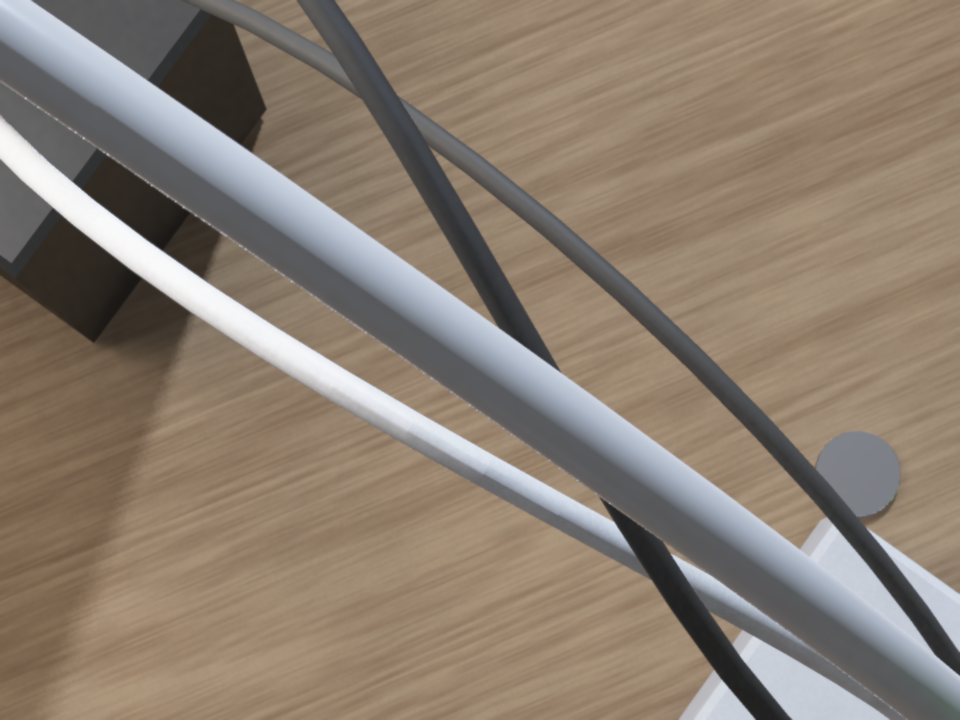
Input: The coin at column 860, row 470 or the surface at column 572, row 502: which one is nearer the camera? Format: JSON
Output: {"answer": "surface at column 572, row 502"}
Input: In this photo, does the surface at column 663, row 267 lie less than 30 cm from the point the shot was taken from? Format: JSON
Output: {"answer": false}
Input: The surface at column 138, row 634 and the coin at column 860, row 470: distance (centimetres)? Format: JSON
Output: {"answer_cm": 17.4}
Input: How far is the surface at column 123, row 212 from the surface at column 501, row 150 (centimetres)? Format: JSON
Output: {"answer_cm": 11.3}
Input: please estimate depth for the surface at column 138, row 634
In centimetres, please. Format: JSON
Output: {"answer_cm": 73.1}
